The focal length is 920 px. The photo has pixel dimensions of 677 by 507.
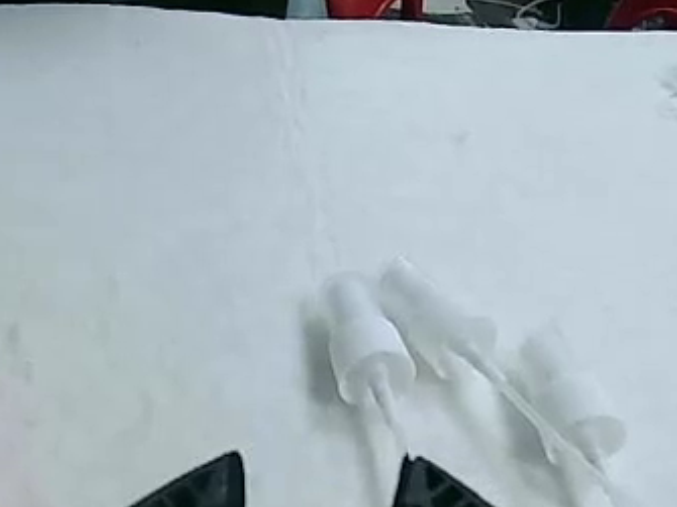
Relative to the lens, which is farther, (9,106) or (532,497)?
(9,106)

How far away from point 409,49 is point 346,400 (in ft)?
0.832

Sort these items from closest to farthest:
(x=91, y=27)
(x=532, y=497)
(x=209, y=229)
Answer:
(x=532, y=497) < (x=209, y=229) < (x=91, y=27)

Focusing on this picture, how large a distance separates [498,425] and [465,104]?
207 mm

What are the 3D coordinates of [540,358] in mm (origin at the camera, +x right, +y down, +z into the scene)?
(71, 37, 327)

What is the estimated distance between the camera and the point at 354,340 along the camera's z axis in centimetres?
31.1

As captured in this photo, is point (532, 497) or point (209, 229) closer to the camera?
point (532, 497)

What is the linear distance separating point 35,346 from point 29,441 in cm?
4.2

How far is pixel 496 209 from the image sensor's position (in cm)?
40.5

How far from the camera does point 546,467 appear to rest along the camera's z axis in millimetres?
298

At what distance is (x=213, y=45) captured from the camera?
481mm

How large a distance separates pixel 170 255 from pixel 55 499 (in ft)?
0.387

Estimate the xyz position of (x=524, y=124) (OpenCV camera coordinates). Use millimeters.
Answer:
(90, -62, 460)

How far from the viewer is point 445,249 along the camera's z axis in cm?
38.0

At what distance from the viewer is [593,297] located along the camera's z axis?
1.207ft

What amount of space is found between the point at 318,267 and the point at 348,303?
3.6cm

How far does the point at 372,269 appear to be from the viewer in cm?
36.5

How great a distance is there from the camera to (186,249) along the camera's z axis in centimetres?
35.9

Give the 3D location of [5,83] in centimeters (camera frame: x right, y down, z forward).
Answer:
(-15.8, -8.0, 43.4)

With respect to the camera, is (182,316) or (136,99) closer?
(182,316)

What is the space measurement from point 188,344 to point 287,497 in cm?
7.3

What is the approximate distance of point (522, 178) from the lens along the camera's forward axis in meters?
0.425

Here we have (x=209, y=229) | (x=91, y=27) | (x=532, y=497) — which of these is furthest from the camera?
(x=91, y=27)
